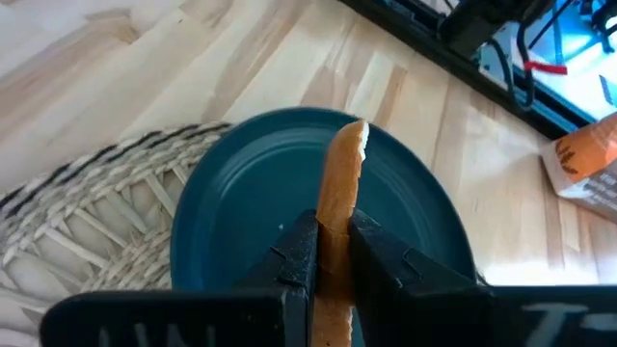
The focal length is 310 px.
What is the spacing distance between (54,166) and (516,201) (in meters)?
0.39

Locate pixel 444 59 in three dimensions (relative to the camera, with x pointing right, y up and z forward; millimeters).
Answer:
(169, 137, 376)

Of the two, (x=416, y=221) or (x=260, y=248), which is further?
(x=416, y=221)

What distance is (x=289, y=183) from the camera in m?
0.22

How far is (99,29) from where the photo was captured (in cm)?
23.4

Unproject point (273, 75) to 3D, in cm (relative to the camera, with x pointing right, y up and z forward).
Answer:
(-2.9, 8.5, 27.7)

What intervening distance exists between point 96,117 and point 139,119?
0.03 metres

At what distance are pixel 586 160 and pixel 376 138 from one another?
0.794 ft

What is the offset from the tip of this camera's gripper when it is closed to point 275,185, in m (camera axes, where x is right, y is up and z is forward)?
(-0.031, 0.009, 0.103)

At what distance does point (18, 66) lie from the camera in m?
0.20

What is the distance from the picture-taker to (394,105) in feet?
1.05

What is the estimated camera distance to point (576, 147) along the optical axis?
0.32 m

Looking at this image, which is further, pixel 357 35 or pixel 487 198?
pixel 357 35

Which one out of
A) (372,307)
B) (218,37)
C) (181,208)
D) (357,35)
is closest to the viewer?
(372,307)

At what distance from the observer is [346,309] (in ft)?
0.30

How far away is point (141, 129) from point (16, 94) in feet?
0.24

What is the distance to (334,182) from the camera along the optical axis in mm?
101

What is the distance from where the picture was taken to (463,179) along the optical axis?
307 millimetres

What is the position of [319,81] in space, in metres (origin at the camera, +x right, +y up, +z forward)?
(0.013, 0.085, 0.295)

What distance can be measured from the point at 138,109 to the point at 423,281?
21.9 cm

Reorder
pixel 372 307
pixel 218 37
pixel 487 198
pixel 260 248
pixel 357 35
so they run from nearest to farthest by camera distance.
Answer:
pixel 372 307 < pixel 260 248 < pixel 218 37 < pixel 487 198 < pixel 357 35

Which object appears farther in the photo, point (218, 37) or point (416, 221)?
point (218, 37)

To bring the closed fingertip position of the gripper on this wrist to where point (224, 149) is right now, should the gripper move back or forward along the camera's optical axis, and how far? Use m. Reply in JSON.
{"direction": "forward", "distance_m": 0.081}

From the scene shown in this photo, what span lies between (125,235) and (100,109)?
90 millimetres

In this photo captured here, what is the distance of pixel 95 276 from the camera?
0.16m

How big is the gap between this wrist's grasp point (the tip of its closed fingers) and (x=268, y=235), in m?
0.10

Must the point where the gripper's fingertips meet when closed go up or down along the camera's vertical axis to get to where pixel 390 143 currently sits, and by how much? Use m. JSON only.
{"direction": "up", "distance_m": 0.041}
